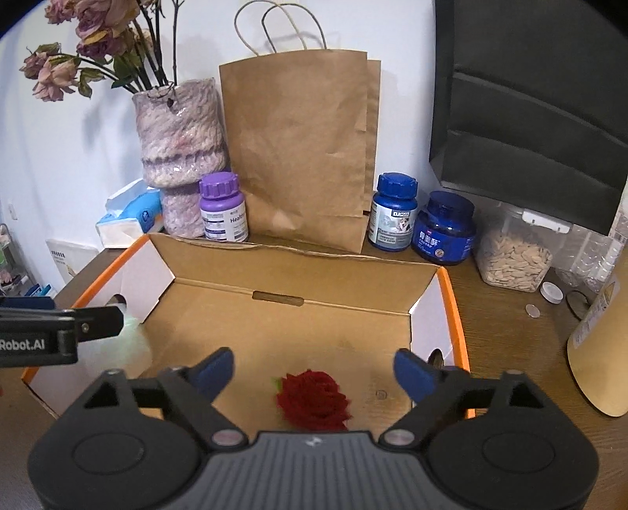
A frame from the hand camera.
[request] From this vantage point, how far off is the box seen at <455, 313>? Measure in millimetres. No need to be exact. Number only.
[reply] 204
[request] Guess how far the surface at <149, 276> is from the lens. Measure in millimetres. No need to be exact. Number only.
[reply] 296
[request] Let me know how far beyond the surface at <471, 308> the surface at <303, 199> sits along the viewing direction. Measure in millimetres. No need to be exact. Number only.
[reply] 55
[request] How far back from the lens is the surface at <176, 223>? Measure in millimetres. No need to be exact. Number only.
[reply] 402
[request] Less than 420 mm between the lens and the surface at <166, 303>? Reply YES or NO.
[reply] YES.
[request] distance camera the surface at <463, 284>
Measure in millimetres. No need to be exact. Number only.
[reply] 344
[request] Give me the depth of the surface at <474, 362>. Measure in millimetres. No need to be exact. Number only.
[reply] 252
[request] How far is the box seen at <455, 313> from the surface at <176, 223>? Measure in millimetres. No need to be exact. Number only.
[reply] 391
